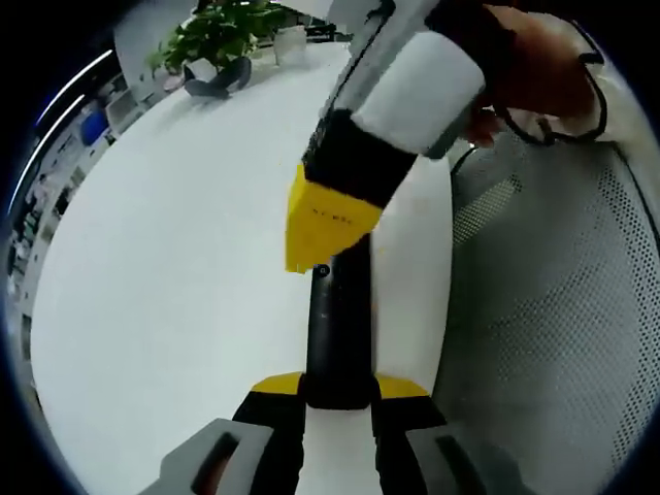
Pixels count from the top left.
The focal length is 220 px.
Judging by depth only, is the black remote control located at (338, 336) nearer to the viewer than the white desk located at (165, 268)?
Yes
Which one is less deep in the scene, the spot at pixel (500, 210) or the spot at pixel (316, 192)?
Pretty sure it's the spot at pixel (316, 192).
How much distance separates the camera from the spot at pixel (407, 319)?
Maybe 14.2 cm.
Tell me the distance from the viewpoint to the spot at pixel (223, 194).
Roughly 19.2 cm from the viewpoint.
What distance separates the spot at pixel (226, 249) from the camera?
It's about 16.5 cm away.
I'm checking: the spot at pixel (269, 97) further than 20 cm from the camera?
Yes
